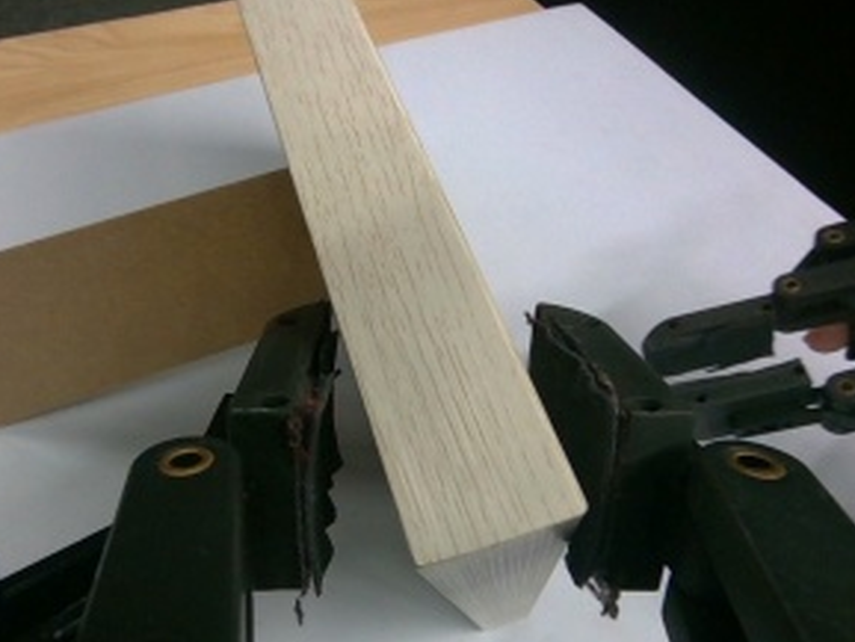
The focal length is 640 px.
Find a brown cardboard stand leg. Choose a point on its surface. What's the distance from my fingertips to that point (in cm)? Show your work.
Where the fingertips would meet: at (430, 349), depth ≈ 11.2 cm
Brown cardboard stand leg: at (13, 332), depth ≈ 23.1 cm
Ahead = object depth - fingertip depth = 23.1 - 11.2 = 11.9 cm
Right of the fingertips ≈ -14.0 cm
Down from the fingertips ≈ -0.4 cm
Straight-line distance = √(ahead² + right² + down²) = √(11.9² + (-14.0)² + (-0.4)²) = 18.4 cm
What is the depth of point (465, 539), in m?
0.071
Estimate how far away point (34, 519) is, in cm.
22.6
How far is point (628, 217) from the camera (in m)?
0.396
